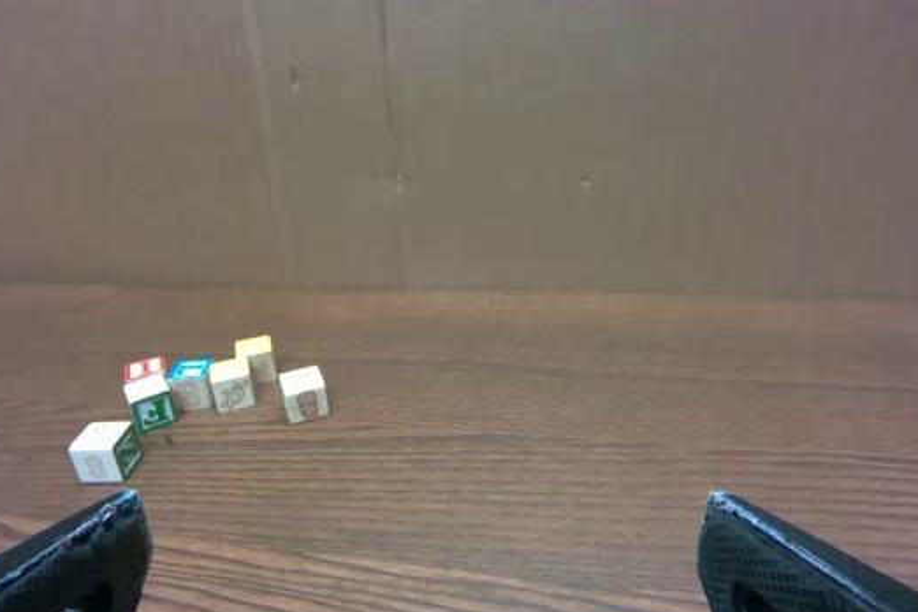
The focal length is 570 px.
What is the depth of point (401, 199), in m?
0.616
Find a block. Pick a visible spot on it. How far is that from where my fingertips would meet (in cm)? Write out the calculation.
Where the fingertips would meet: pixel (419, 524), depth ≈ 9.5 cm
Block: pixel (106, 454), depth ≈ 37.9 cm
Forward = object depth - fingertip depth = 37.9 - 9.5 = 28.4 cm
Right of the fingertips ≈ -21.0 cm
Down from the fingertips ≈ 5.9 cm
Distance = √(forward² + right² + down²) = √(28.4² + (-21.0)² + 5.9²) = 35.8 cm
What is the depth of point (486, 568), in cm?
30.7
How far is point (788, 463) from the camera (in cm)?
36.3
